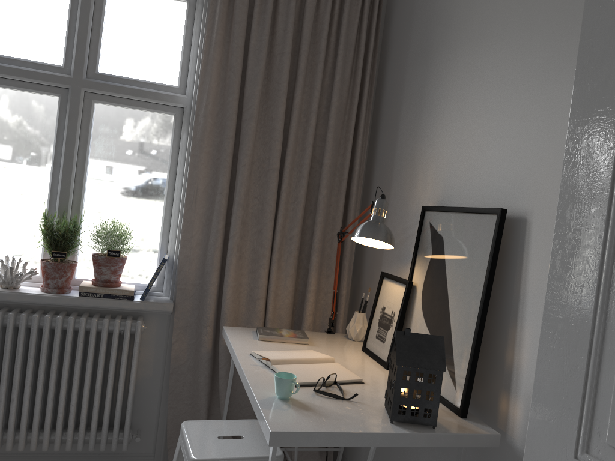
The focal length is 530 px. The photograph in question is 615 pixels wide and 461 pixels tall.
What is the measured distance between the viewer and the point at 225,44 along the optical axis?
8.10ft

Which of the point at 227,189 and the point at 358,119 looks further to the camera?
the point at 358,119

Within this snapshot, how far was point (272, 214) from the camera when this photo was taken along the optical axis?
2.50 meters

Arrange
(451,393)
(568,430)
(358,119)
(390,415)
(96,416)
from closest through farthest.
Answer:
(568,430), (390,415), (451,393), (96,416), (358,119)

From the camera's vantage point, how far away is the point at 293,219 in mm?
2554

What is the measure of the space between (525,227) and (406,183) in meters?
0.83

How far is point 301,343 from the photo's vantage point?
7.15ft

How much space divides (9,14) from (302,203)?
5.19ft

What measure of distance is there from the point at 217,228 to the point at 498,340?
1.35m

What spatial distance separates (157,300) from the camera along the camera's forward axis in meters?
2.49

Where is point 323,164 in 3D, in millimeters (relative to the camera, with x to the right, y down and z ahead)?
(76, -308, 2544)

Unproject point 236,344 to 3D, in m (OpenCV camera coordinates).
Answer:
(-0.27, 0.45, 2.04)

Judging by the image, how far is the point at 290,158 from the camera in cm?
252

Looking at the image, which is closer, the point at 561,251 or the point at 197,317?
the point at 561,251

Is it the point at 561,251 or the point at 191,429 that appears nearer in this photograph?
the point at 561,251

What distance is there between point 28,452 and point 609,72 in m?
2.67

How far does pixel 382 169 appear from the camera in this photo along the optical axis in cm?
255

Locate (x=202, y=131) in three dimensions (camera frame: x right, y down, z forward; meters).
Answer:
(-0.48, -0.45, 2.43)

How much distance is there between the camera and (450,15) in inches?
81.5

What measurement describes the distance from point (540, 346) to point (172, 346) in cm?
177

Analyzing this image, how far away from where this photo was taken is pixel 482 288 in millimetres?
1560

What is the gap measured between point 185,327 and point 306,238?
0.71m

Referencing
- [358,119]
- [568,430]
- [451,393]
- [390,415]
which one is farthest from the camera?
[358,119]
